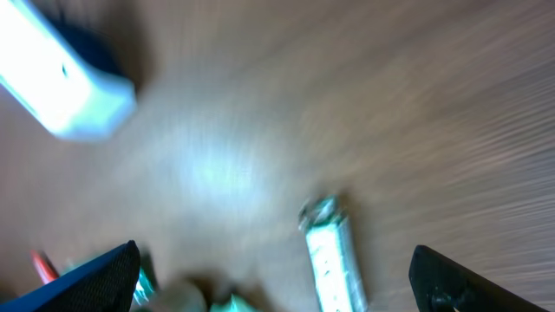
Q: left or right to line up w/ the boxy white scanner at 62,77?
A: Hmm, left.
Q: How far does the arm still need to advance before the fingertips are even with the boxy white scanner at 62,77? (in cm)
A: The boxy white scanner at 62,77 is 19.6 centimetres ahead.
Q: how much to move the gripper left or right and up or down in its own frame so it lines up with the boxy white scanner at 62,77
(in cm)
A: You'd move 20.1 centimetres left and 2.9 centimetres up.
